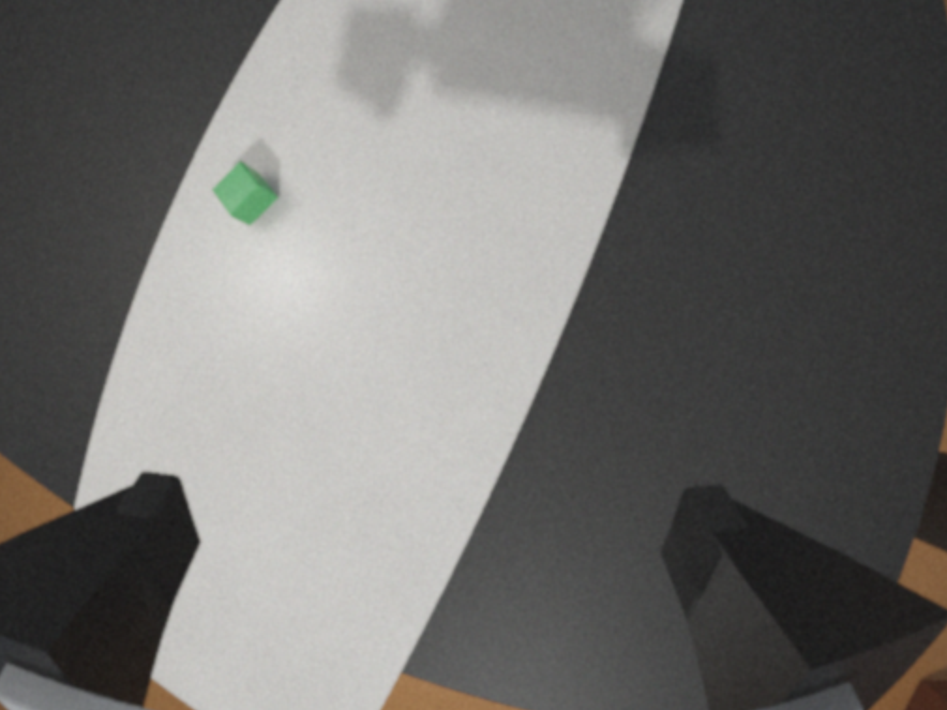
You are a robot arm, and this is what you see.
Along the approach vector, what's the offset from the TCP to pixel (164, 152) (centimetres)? 22.1 centimetres
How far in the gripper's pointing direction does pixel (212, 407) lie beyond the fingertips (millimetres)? 144 millimetres
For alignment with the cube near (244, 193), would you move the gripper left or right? Left
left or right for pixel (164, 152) Left
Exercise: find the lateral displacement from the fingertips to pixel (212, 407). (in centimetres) 11.1 centimetres to the left
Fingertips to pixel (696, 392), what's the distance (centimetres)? 16.3 centimetres
